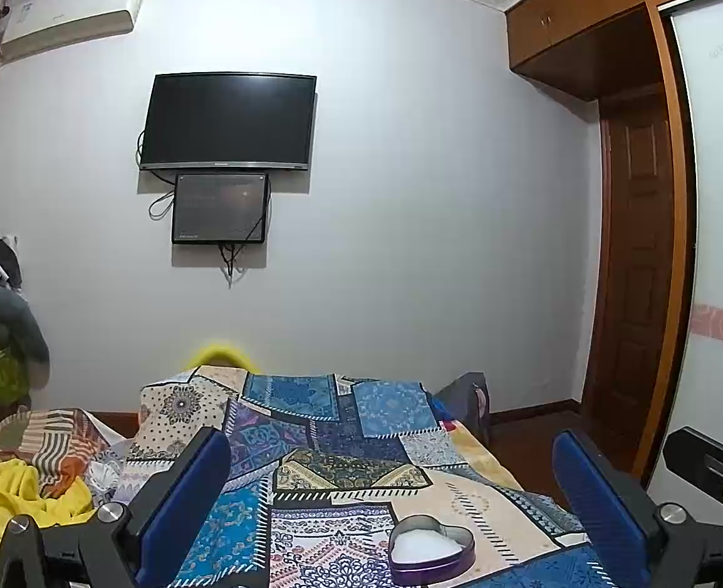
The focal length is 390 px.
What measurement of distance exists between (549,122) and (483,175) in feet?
2.071

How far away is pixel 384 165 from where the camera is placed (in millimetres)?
1685

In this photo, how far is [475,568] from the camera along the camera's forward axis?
0.330 m

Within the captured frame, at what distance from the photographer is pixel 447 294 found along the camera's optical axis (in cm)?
183.7

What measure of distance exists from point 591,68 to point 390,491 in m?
2.162

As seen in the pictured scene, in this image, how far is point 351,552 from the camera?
15.42 inches

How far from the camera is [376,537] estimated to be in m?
0.420

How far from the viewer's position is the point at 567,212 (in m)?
1.995

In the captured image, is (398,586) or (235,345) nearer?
(398,586)

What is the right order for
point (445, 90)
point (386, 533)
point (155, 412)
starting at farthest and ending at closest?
point (445, 90) → point (155, 412) → point (386, 533)

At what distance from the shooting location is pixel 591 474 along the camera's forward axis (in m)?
0.080

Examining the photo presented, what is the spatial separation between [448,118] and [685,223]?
1.215 metres

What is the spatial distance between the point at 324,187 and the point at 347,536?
56.61 inches

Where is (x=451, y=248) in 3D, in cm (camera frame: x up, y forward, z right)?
(22.2, 181.6, 43.0)

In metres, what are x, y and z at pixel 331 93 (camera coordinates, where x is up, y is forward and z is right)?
(0.910, 1.584, -0.151)

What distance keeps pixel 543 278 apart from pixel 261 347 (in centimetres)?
153.0

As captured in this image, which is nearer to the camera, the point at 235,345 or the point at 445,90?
the point at 235,345

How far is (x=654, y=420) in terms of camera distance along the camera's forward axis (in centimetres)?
98.8

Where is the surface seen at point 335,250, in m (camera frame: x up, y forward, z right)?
(0.190, 1.671, -0.114)

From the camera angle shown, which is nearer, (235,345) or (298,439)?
(298,439)

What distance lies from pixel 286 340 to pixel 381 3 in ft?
5.771

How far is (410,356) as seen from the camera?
1821 mm

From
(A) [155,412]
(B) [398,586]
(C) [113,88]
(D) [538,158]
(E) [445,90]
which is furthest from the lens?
(D) [538,158]
